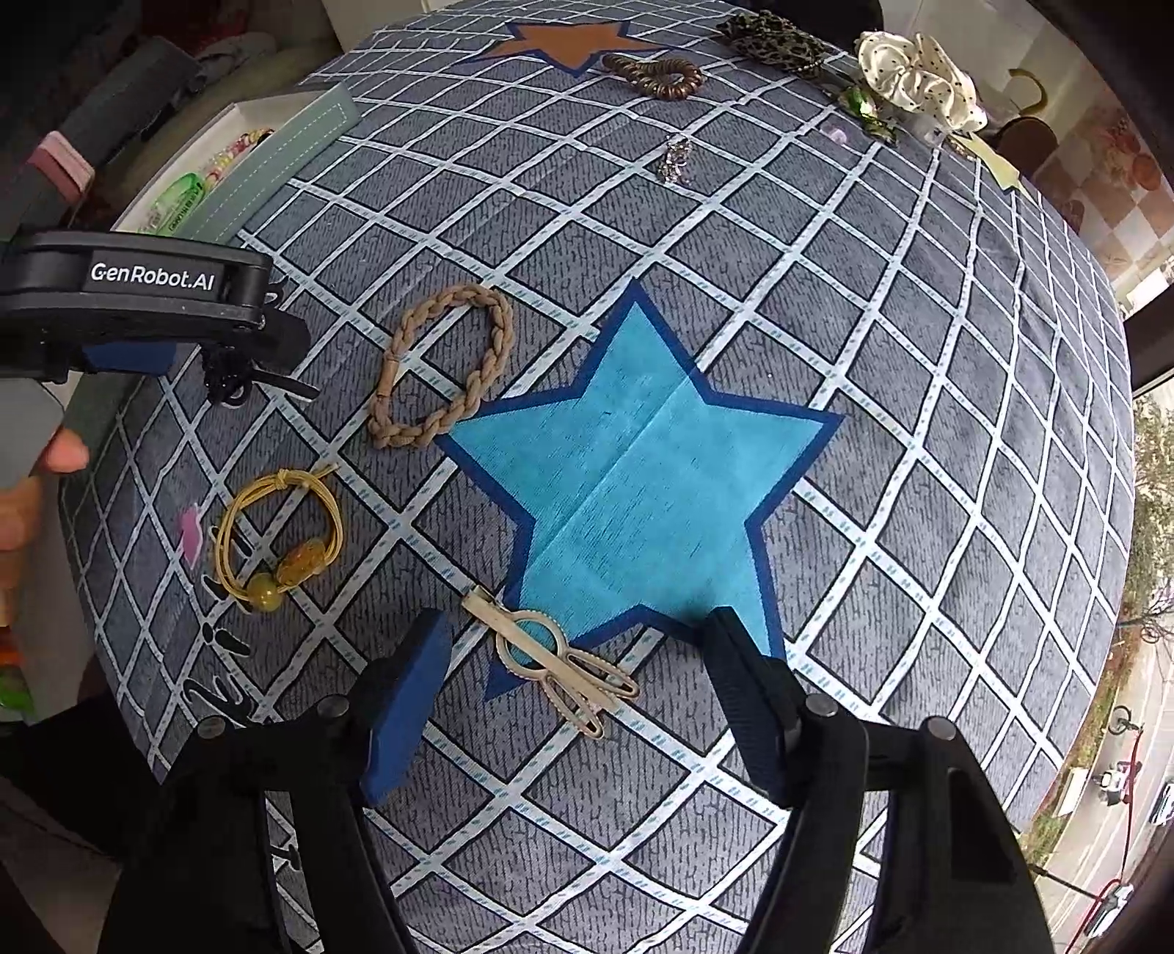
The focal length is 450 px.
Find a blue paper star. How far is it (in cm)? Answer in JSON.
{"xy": [637, 481], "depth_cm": 13.2}
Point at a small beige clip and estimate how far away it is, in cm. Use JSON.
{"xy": [572, 677], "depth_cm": 12.0}
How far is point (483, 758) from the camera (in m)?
0.12
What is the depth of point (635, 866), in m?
0.11
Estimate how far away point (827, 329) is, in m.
0.14
